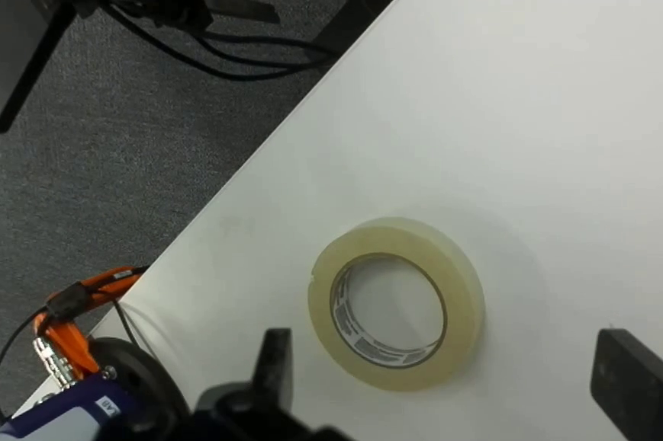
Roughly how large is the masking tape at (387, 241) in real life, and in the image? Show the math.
Real span ≈ 11.9 cm
Edge pixels: (363, 225), (430, 387)
Apparent span = √((430 - 363)² + (387 - 225)²) = 175 px
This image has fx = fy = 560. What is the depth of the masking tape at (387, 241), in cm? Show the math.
Depth = focal length × real span / apparent span = 560 × 11.9 / 175 = 38.1 cm
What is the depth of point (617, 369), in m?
0.145
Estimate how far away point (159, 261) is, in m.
0.472
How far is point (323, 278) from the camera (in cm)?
39.1
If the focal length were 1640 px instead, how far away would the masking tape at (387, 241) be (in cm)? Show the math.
Depth = focal length × real span / apparent span = 1640 × 11.9 / 175 = 111.5 cm
